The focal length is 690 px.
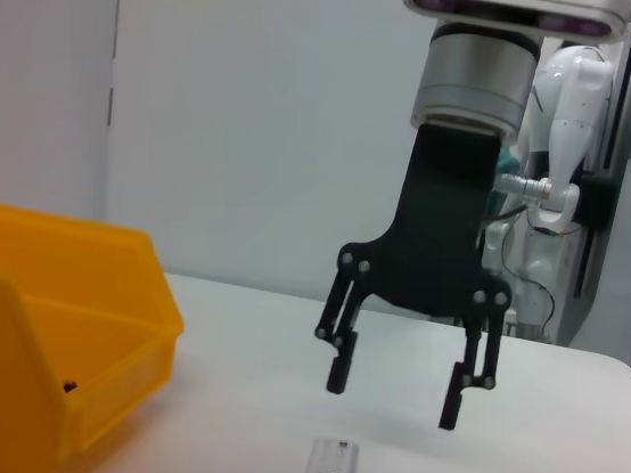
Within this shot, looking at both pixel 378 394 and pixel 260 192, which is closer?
pixel 378 394

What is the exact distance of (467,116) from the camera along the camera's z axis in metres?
0.335

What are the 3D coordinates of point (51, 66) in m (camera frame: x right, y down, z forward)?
(-0.254, -0.164, 0.667)

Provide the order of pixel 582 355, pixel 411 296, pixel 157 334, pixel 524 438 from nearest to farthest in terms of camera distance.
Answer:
1. pixel 411 296
2. pixel 157 334
3. pixel 524 438
4. pixel 582 355

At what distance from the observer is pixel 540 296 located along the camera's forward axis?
1872 mm

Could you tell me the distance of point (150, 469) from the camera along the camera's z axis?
0.411 metres

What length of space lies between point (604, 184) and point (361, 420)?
1.602 meters

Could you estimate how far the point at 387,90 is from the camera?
2.436 ft

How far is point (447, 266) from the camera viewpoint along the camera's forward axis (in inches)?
13.84

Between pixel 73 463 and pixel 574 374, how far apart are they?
0.467 meters

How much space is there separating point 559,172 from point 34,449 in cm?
164.4

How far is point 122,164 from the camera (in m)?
0.807

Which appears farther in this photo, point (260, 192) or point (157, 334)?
point (260, 192)

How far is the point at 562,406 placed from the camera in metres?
0.590

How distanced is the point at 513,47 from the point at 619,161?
1.728m

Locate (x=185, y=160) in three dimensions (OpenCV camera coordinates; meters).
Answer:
(-0.150, -0.088, 0.794)

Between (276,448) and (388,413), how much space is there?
11.1 centimetres

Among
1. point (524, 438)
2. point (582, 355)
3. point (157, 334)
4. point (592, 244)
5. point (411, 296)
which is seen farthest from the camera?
point (592, 244)

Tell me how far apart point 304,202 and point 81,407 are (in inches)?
18.07

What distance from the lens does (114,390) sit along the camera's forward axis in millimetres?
390

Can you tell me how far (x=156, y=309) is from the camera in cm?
46.7

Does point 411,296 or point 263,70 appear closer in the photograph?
point 411,296

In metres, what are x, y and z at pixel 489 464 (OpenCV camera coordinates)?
(0.117, 0.154, 0.475)
